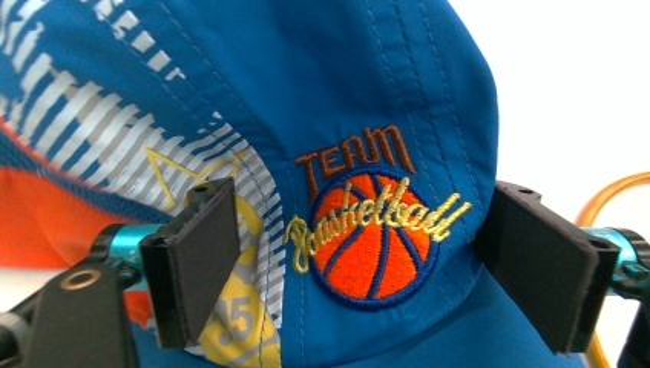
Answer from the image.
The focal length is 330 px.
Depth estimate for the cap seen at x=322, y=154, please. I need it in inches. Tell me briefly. The cap seen at x=322, y=154 is at a depth of 4.0 inches.
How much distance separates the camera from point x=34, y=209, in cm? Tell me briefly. Seen from the camera, point x=34, y=209 lies at a depth of 10.3 centimetres.
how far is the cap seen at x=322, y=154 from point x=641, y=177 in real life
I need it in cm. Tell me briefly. Measured point to point, point x=641, y=177 and the cap seen at x=322, y=154 are 16.9 centimetres apart.
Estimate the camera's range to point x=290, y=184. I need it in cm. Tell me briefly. In camera coordinates, point x=290, y=184 has a depth of 10.5 centimetres.
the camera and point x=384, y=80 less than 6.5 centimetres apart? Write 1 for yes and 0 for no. 0
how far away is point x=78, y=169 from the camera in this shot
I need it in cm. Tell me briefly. The distance between the lens and point x=78, y=169 is 9.3 centimetres.
